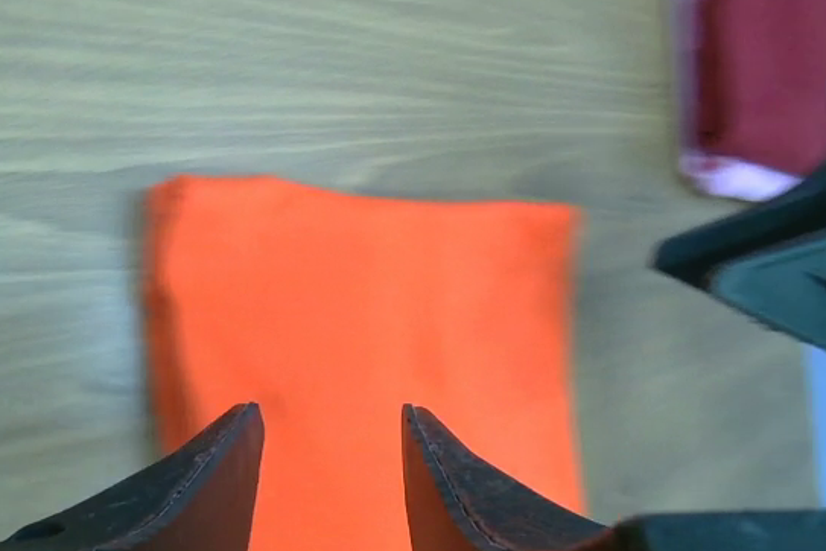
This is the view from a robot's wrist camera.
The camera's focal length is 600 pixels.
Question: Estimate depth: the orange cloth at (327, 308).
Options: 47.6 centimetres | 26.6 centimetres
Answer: 26.6 centimetres

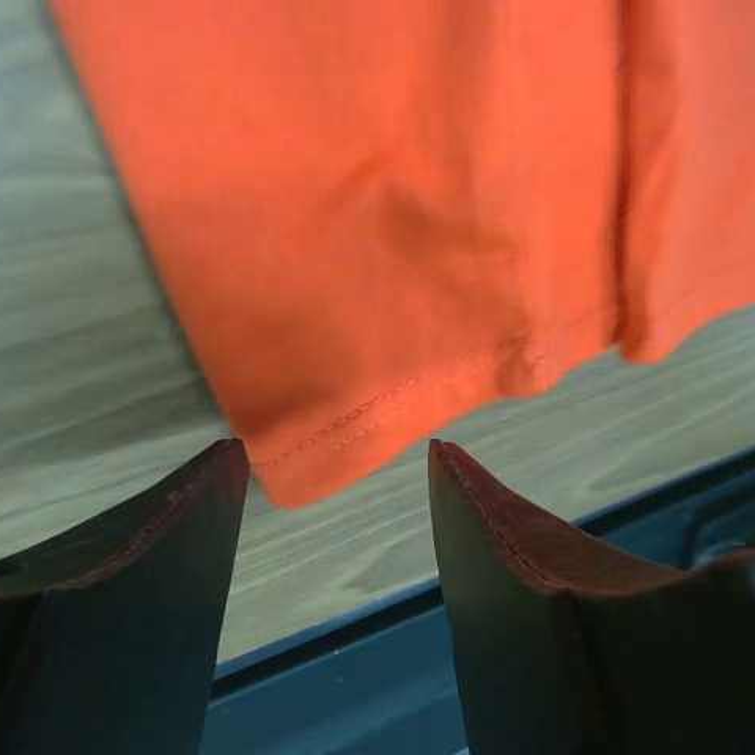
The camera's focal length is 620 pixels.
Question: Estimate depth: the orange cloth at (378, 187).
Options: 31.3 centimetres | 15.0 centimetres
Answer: 15.0 centimetres

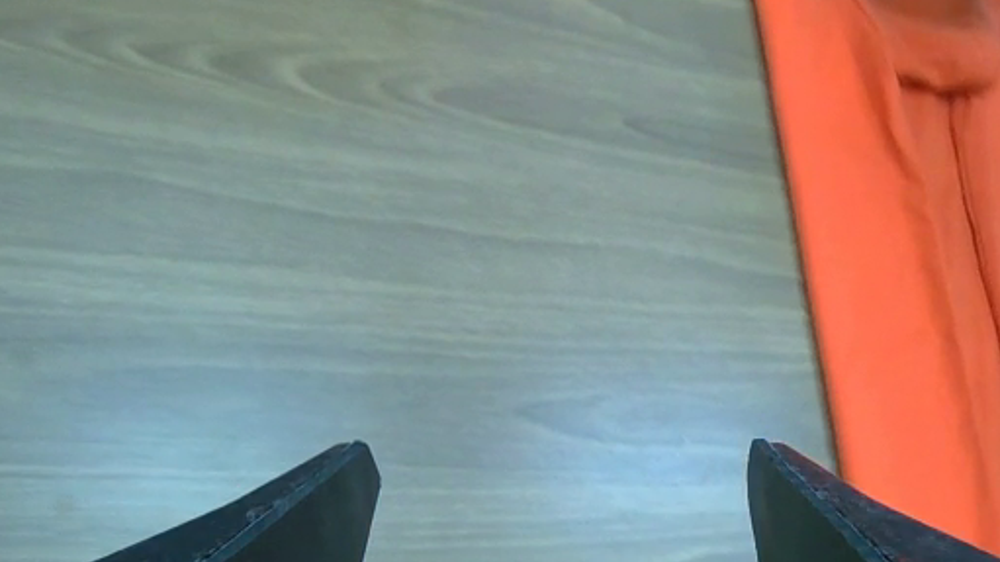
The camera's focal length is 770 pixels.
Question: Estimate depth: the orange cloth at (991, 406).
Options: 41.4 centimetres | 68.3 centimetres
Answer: 41.4 centimetres

